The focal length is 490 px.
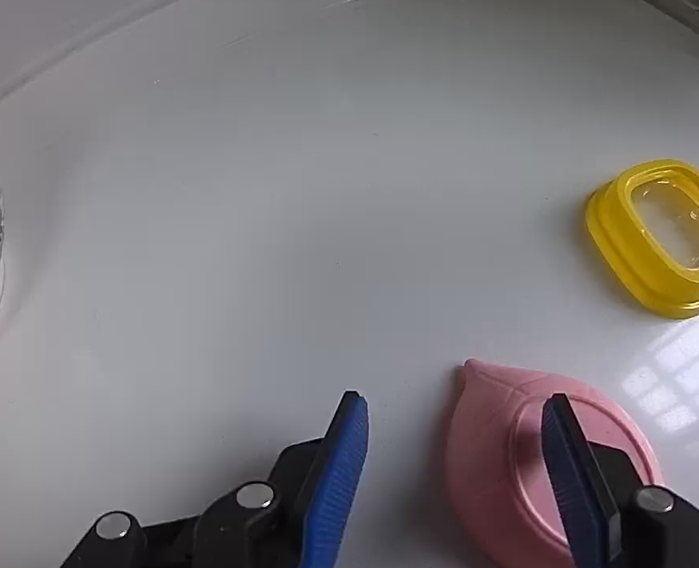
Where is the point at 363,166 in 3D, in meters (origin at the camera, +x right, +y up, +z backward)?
(0.005, 0.048, -0.198)

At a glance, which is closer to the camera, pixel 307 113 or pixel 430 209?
pixel 430 209

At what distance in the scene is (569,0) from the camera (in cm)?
28.6

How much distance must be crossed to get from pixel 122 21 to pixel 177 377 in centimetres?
17.5

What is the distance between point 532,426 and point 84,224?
18.9cm

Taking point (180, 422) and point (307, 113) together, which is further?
point (307, 113)

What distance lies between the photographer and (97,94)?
215 millimetres

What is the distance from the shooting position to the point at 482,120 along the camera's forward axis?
21.3 centimetres

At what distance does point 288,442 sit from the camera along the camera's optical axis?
5.67 inches

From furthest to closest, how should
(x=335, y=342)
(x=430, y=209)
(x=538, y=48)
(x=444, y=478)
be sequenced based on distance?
(x=538, y=48), (x=430, y=209), (x=335, y=342), (x=444, y=478)

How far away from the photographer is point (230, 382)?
0.154 m

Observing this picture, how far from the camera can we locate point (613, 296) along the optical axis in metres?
0.165

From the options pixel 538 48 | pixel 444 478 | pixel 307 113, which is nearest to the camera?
pixel 444 478

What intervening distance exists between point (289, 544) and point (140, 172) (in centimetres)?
17.9

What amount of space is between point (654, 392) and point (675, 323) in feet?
0.108

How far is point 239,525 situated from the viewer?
0.073 metres

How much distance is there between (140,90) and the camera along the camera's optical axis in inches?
9.01

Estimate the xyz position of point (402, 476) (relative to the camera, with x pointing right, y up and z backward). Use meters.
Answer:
(0.014, -0.057, -0.137)

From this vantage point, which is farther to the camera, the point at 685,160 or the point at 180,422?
the point at 685,160

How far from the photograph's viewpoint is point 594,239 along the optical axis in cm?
17.7

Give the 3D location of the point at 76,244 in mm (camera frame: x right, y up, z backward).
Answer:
(-117, 16, -184)

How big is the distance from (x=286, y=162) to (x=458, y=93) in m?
0.092
